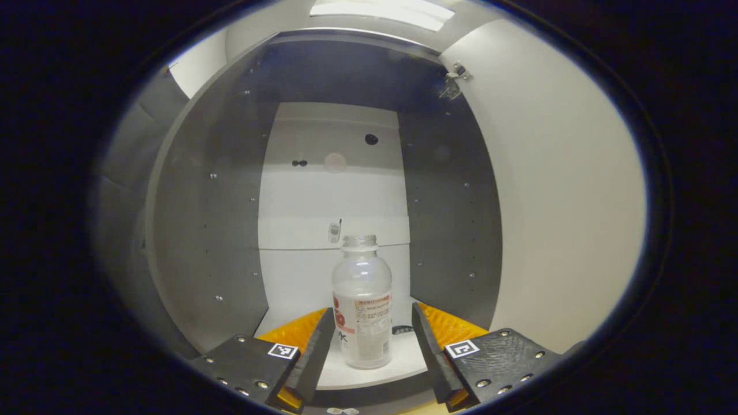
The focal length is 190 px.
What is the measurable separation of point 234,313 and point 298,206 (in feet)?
0.91

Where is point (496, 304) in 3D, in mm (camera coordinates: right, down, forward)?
(180, 150, 175)

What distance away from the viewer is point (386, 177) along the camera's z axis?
1.497 ft

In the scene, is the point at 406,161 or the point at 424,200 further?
the point at 406,161

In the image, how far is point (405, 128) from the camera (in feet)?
1.49

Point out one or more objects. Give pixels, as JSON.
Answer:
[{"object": "cabinet door", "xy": [565, 202]}, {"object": "clear plastic bottle", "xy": [361, 311]}, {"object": "open grey cabinet", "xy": [207, 230]}]

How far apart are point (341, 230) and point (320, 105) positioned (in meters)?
0.40

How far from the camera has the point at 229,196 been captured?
20.9 centimetres

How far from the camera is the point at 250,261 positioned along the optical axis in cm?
27.7

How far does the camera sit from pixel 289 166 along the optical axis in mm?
387

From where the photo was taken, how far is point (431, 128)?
0.34 m

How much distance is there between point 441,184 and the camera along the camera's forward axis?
328 millimetres

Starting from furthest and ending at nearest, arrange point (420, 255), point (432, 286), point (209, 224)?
point (420, 255) → point (432, 286) → point (209, 224)

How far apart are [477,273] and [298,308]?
0.37 meters

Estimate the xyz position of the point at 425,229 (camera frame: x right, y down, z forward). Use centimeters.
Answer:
(12.5, 4.8, 38.2)

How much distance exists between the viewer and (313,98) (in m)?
0.42

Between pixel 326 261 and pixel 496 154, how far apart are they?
38.4 cm

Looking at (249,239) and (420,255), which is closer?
(249,239)
